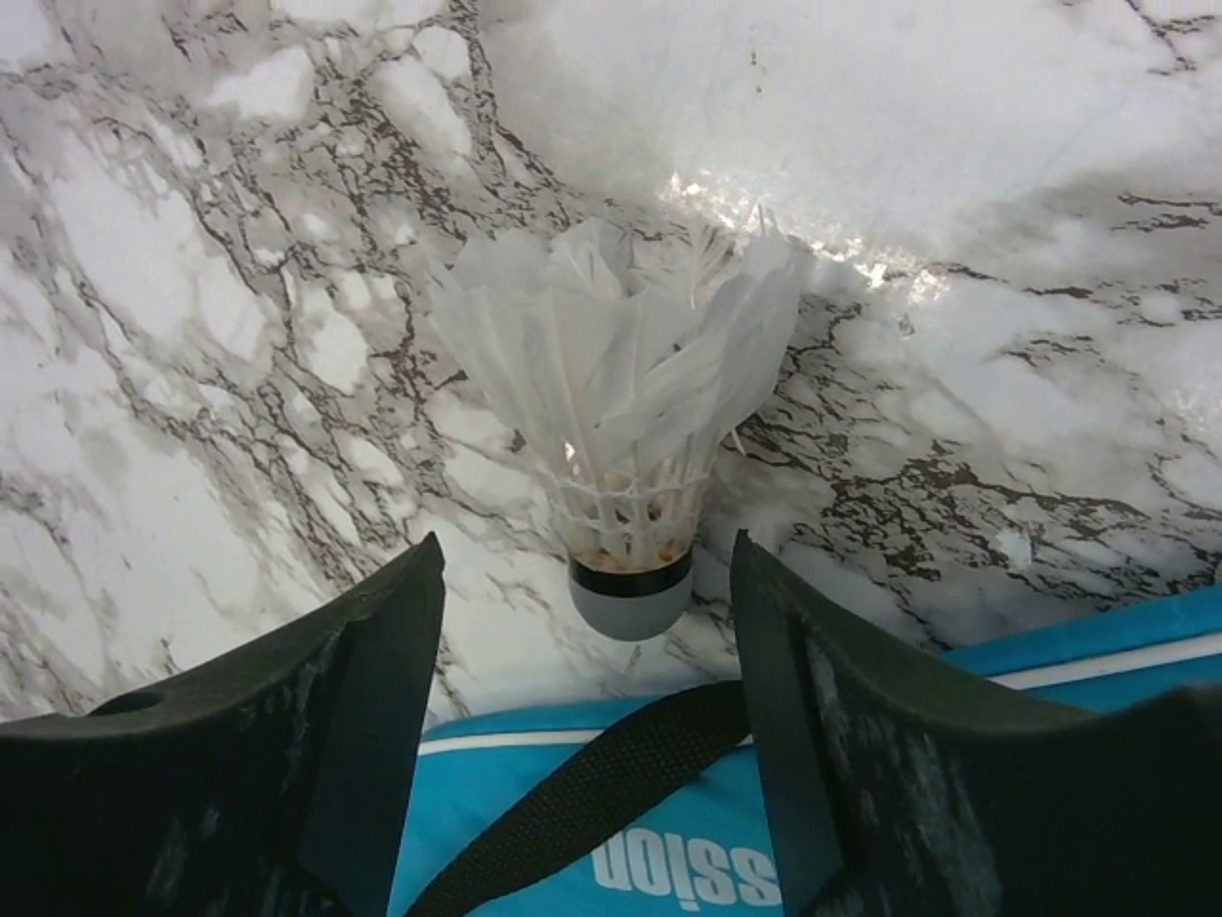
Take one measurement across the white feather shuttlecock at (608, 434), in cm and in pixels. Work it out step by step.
True size ≈ 8.6 cm
Edges: (598, 632), (620, 229)
Size in pixels = sqrt((620 - 598)^2 + (632 - 229)^2) = 404 px
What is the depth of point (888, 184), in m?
0.137
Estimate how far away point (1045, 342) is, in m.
0.130
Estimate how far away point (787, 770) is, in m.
0.100
